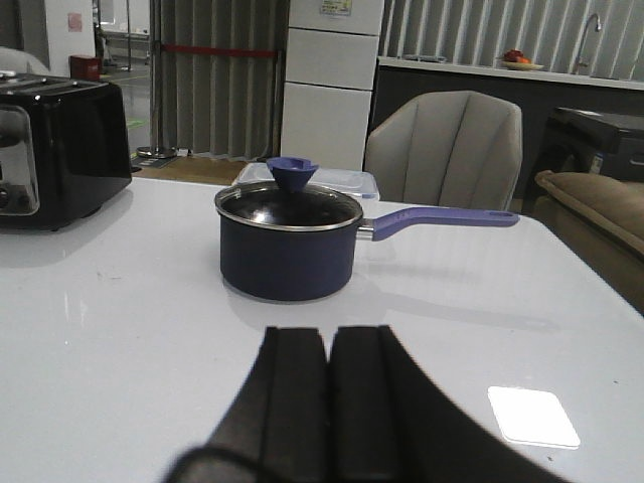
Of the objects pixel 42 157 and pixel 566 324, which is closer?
pixel 566 324

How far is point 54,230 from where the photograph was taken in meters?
0.657

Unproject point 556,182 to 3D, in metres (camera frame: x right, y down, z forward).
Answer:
(0.793, -0.157, 1.661)

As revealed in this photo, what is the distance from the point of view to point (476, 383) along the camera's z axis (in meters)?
0.438

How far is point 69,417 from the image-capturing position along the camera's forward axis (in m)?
0.362

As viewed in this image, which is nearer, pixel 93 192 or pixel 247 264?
pixel 247 264

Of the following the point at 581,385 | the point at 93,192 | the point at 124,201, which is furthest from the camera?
the point at 124,201

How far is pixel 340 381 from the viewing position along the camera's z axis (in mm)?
95

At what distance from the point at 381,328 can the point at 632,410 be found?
418mm

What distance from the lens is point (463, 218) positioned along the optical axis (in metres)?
0.567

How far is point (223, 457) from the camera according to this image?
0.237ft

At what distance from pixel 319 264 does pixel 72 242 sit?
0.327 meters

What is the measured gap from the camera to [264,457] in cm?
7.3

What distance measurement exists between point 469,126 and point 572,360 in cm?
118.7

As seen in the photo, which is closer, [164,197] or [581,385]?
[581,385]

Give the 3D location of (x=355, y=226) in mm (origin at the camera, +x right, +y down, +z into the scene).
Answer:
(42, -3, 555)

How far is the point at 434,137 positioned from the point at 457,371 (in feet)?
4.117

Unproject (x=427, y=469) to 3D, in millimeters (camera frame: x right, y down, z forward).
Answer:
(15, 34, 71)

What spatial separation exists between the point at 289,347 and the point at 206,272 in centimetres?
50.4

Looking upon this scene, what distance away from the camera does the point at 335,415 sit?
8.6 cm

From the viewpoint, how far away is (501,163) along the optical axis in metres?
1.431

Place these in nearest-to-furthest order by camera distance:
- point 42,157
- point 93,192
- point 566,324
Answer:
point 566,324
point 42,157
point 93,192

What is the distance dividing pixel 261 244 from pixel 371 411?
0.430 meters
